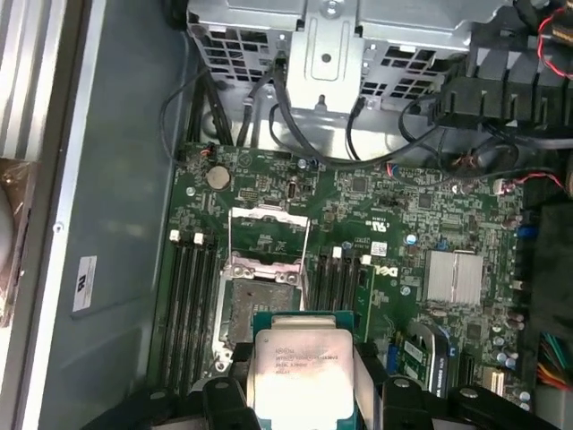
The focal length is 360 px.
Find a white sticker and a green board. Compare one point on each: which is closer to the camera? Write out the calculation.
White sticker: pixel (83, 282), depth ≈ 19.9 cm
Green board: pixel (376, 205), depth ≈ 30.8 cm
Compare the depths: 19.9 < 30.8
Answer: white sticker
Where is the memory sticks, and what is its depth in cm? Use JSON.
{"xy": [192, 305], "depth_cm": 30.2}
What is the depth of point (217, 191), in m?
0.312
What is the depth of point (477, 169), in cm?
30.4
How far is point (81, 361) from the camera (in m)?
0.208
